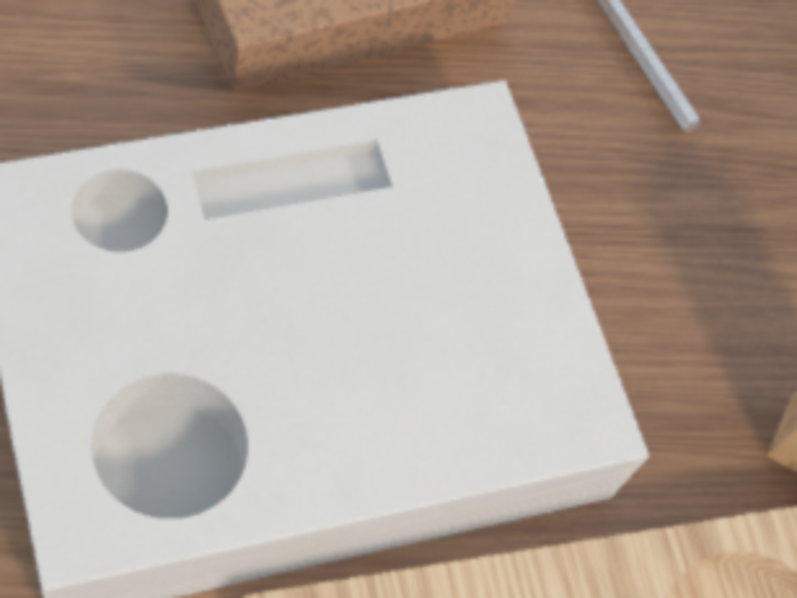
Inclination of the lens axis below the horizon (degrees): 61
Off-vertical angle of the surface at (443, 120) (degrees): 90
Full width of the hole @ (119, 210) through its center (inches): 1
